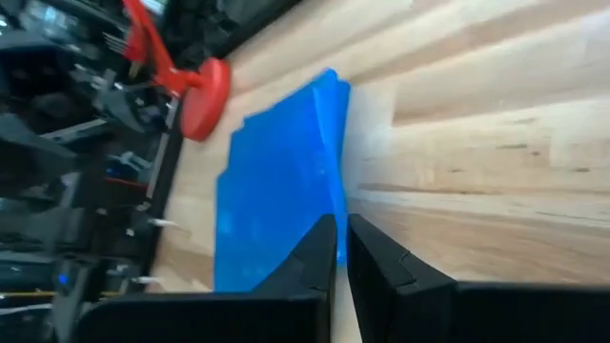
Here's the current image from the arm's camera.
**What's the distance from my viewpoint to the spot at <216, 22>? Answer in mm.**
Somewhere near 556 mm.

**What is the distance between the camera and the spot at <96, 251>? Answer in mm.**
It's about 540 mm away.

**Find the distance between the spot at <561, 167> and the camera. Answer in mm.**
Looks like 140 mm.

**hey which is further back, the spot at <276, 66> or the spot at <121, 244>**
I think the spot at <121, 244>.

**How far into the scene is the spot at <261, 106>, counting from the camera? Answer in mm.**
394 mm, roughly.

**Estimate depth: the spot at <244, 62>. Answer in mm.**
Approximately 482 mm.

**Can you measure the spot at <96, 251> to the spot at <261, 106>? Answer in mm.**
My estimate is 414 mm.

